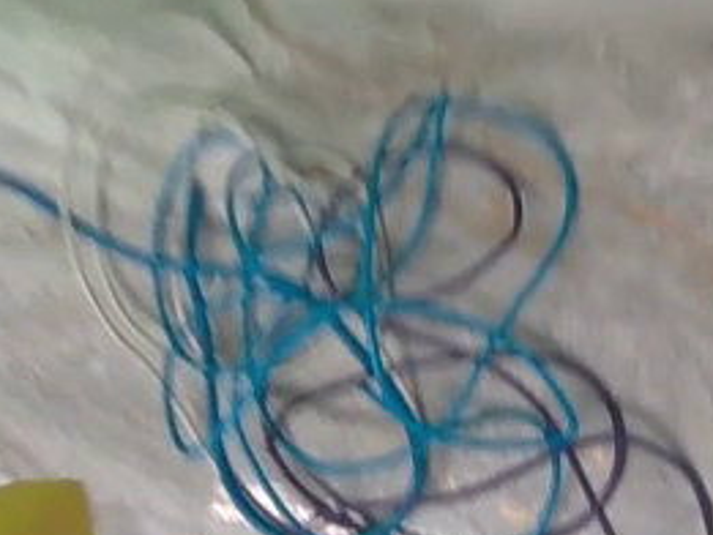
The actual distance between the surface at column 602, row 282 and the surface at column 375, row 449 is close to 2.6 in.
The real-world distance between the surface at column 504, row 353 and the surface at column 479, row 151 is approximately 1.8 in.
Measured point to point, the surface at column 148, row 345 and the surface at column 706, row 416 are 5.5 in apart.
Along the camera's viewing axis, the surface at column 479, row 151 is 9.2 in out.
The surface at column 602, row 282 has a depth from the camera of 8.8 in.
